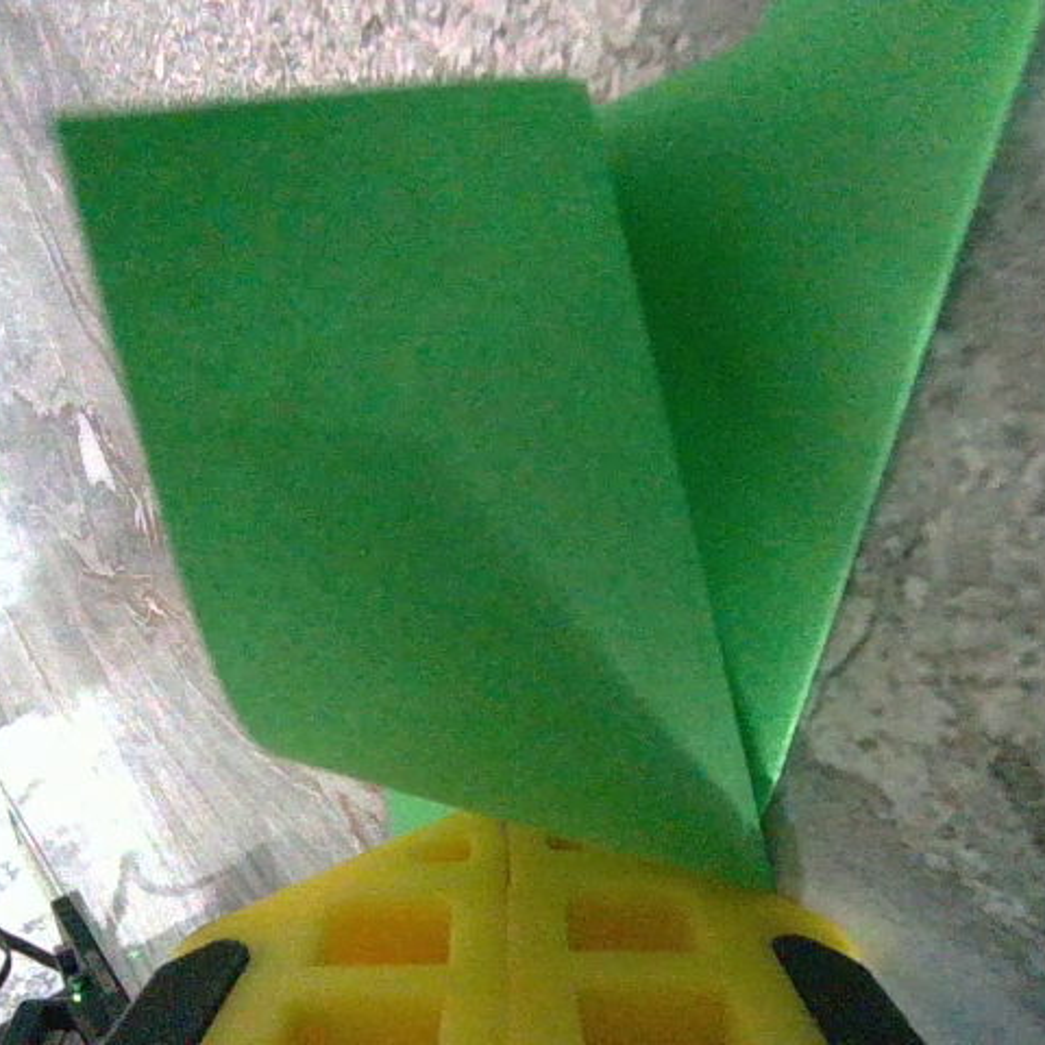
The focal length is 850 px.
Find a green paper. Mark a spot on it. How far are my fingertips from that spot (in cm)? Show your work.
Where the fingertips would meet: at (511, 845), depth ~ 9.3 cm
Green paper: at (371, 294), depth ~ 5.7 cm
Ahead = object depth - fingertip depth = 5.7 - 9.3 = -3.6 cm
Right of the fingertips ~ -1.0 cm
Down from the fingertips ~ -5.1 cm
Straight-line distance = sqrt(ahead**2 + right**2 + down**2) = sqrt((-3.6)**2 + (-1.0)**2 + (-5.1)**2) = 6.3 cm
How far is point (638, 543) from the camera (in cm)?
6.0
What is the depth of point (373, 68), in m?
0.079
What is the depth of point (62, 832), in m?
0.452
